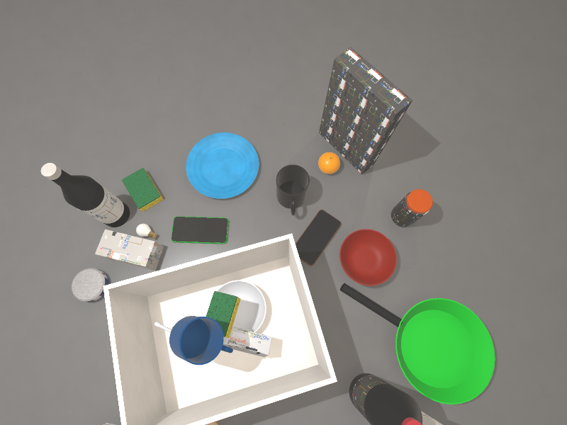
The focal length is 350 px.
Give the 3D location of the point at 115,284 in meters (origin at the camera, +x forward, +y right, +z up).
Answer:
(0.702, -0.341, -0.146)

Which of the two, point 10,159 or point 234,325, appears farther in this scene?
point 10,159

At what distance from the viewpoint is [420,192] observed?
0.862m

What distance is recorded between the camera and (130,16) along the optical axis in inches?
46.93

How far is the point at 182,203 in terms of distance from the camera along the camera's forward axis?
3.242ft

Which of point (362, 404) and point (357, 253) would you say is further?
point (357, 253)

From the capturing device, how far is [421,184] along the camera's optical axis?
1.016 meters

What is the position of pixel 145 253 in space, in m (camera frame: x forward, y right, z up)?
(0.872, -0.348, -0.103)

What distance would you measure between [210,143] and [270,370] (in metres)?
0.651

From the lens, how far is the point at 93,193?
791 millimetres

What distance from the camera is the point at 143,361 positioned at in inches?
30.43

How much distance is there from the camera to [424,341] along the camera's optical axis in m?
0.880

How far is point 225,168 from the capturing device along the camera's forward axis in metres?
1.018

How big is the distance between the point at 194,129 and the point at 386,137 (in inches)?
22.55

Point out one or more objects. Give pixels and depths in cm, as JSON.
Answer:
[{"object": "box", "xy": [129, 249], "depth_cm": 87.4}, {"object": "sponge", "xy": [142, 190], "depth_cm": 96.5}, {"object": "bottle", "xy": [88, 196], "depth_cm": 78.4}, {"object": "plate", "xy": [222, 165], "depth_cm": 102.2}]

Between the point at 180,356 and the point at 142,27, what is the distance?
108.4 centimetres

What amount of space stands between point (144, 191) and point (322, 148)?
1.734 ft
